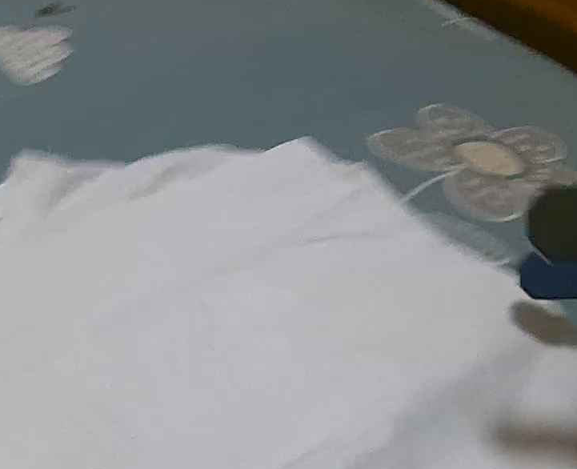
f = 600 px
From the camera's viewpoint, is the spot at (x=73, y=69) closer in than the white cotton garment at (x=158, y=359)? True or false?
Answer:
false
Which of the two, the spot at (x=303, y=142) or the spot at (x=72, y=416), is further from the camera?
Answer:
the spot at (x=303, y=142)
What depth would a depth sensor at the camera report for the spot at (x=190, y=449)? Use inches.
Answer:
7.1 in
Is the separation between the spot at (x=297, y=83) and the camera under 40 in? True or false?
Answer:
true
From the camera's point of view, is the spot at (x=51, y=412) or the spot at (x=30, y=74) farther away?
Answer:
the spot at (x=30, y=74)
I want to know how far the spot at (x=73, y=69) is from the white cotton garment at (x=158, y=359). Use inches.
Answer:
11.6 in
